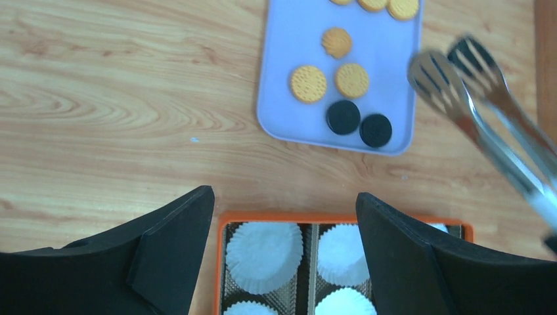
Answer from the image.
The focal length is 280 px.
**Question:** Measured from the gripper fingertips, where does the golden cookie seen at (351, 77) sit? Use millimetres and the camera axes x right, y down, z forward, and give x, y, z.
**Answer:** (90, -129, 226)

